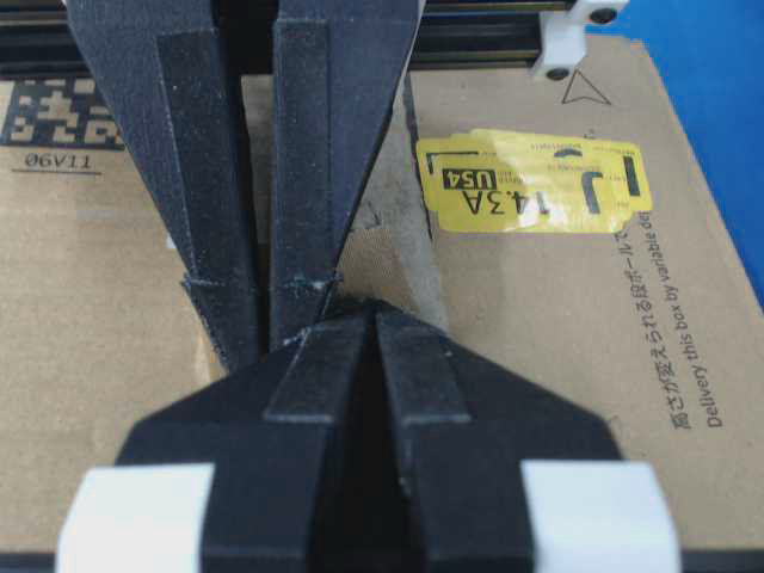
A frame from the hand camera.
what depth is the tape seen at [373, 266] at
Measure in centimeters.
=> 17.7 centimeters
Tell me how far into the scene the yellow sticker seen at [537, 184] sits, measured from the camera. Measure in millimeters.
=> 198 millimeters
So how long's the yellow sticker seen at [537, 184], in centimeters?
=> 6.1 centimeters
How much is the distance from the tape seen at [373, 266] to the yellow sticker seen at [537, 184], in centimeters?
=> 5.2 centimeters
